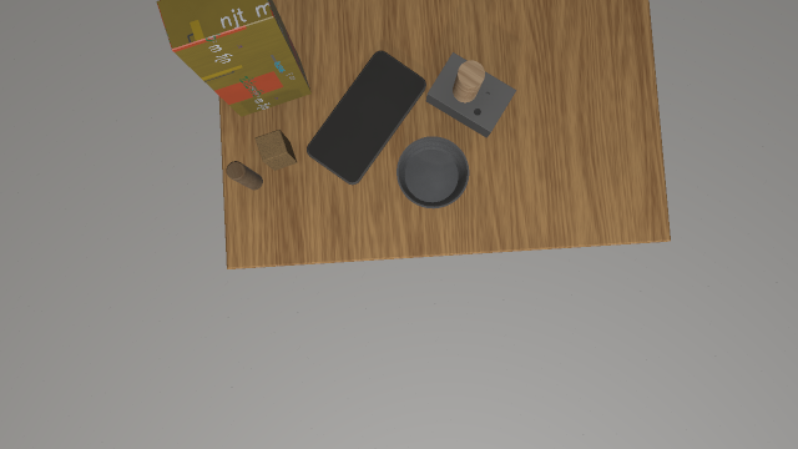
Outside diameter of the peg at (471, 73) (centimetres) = 3 centimeters
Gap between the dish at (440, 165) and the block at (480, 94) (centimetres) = 3 centimeters
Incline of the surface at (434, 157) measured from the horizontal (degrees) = 0°
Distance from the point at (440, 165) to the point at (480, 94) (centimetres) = 9 centimeters
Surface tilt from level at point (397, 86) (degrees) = 0°
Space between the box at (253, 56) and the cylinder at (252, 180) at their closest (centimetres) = 7 centimeters
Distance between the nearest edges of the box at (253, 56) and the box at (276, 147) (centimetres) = 4 centimeters
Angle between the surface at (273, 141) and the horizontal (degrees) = 0°
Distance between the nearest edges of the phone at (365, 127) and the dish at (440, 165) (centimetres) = 3 centimeters
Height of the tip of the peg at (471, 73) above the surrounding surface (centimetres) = 6 centimeters
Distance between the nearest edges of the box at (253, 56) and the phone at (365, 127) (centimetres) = 3 centimeters
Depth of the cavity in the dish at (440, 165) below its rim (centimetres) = 3 centimeters
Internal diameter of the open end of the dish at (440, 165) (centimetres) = 8 centimeters
